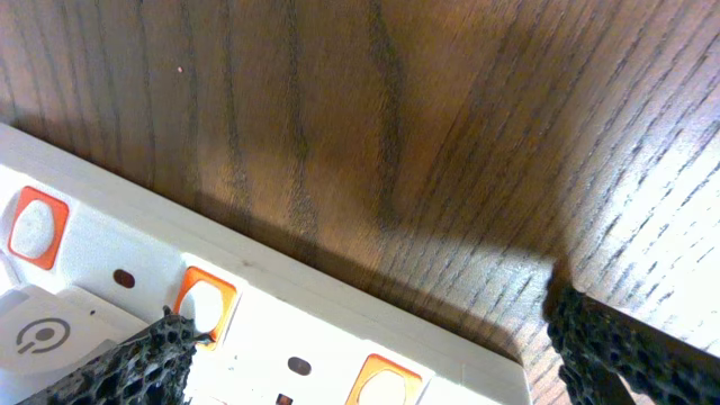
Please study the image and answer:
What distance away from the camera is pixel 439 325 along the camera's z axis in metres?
0.108

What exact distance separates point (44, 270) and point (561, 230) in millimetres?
142

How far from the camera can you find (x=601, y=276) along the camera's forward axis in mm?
89

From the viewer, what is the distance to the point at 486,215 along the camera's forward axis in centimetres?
9.1

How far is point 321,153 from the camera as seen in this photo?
0.096 meters

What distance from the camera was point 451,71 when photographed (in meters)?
0.079

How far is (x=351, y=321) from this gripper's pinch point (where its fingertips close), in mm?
5

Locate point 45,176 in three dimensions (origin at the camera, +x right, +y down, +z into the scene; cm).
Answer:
(-9.1, -0.7, 10.6)

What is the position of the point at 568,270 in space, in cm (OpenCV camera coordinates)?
(5.3, 1.7, 9.1)

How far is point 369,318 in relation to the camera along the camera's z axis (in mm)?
101

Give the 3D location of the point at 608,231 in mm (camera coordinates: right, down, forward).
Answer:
(58, 7, 84)

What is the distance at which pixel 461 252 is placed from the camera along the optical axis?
97 mm

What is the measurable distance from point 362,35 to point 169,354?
0.087m

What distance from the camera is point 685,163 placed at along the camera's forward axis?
74mm

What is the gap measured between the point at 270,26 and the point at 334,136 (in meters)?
0.030

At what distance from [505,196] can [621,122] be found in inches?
1.08

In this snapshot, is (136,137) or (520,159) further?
(136,137)

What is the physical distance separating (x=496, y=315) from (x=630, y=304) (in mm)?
32

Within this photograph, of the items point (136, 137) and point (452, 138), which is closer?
point (452, 138)

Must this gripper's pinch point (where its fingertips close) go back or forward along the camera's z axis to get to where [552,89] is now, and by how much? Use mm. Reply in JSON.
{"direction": "back", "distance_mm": 20}

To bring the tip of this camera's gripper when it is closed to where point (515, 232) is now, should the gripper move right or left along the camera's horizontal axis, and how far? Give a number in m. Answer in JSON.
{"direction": "right", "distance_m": 0.040}

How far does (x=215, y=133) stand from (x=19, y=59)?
2.67 inches

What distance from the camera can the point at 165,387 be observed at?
85 mm

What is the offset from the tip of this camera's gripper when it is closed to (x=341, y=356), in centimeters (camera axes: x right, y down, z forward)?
(-0.4, 0.6, 0.2)

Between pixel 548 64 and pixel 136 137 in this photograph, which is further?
pixel 136 137
